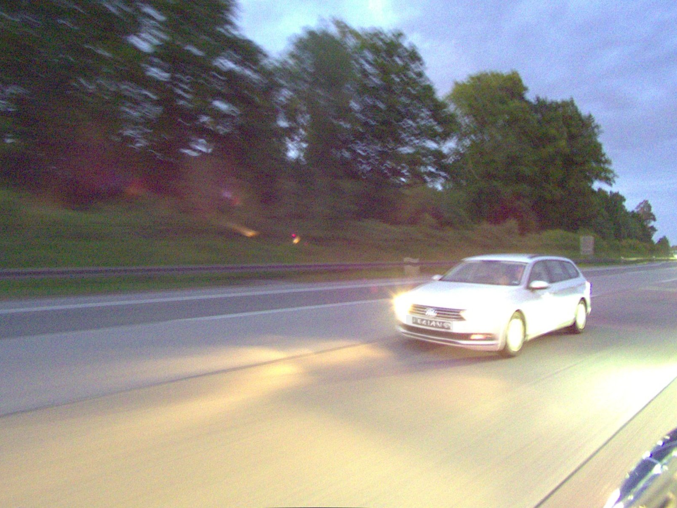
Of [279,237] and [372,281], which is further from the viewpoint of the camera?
[279,237]

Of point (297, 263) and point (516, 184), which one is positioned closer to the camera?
point (297, 263)

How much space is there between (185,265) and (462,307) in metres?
12.9

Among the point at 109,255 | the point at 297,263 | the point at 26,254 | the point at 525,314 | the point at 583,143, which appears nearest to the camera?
the point at 525,314

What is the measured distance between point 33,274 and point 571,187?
266 ft

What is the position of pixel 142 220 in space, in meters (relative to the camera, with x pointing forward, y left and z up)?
(20.51, 9.80, 1.61)

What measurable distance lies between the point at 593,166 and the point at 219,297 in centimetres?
7137

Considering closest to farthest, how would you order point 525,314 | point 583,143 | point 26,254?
point 525,314 → point 26,254 → point 583,143

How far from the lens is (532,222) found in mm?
63940

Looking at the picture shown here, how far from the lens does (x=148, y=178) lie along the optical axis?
28.7m

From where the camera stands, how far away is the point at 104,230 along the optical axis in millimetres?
18829

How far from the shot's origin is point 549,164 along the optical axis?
6733 cm

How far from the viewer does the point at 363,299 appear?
13046mm

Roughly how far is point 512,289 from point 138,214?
19.2m

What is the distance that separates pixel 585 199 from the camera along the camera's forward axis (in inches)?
2922

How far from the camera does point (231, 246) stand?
74.1ft

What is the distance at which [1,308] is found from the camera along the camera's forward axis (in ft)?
33.8

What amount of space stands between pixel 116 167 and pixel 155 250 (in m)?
9.89

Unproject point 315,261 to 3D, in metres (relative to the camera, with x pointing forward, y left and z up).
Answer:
(24.55, 1.36, -0.45)

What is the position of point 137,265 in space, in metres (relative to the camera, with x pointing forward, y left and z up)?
(18.08, 8.85, -0.48)

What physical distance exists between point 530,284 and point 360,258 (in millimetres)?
21581

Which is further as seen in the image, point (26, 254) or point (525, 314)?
point (26, 254)

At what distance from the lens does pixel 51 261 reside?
52.6ft
